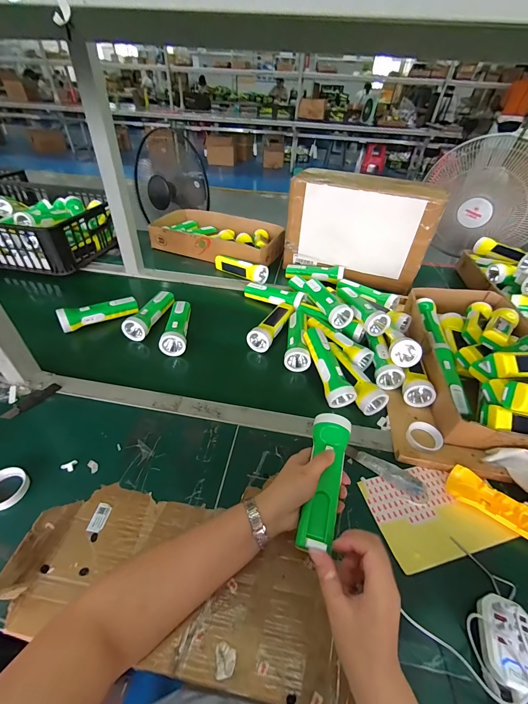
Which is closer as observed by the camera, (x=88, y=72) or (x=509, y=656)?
(x=509, y=656)

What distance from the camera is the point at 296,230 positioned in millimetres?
870

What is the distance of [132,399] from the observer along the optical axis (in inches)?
21.36

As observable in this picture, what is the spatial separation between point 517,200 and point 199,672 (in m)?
1.395

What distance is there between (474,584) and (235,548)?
30.1cm

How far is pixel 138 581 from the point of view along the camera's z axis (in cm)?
29.4

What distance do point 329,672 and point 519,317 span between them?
2.411ft

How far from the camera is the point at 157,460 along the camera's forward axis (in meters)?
0.467

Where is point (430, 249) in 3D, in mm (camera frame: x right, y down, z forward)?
(736, -455, 1325)

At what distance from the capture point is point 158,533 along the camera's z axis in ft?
1.288

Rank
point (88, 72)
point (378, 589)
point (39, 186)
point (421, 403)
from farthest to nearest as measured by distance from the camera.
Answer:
point (39, 186), point (88, 72), point (421, 403), point (378, 589)

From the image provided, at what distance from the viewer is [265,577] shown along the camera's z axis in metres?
0.361

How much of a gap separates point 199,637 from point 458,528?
353mm

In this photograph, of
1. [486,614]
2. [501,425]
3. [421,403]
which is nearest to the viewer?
[486,614]

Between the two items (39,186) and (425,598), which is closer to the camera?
(425,598)

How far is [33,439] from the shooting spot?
0.478 meters

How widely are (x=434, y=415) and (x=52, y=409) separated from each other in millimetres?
680

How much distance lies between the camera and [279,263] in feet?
3.197

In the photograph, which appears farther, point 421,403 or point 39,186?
point 39,186

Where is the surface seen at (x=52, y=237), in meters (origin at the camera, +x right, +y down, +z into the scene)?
(-0.565, -0.305, 0.801)

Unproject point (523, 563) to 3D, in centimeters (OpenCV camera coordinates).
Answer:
(33.8, 27.5, 39.1)

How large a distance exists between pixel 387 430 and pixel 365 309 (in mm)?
265

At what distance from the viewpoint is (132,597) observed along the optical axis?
0.285 metres
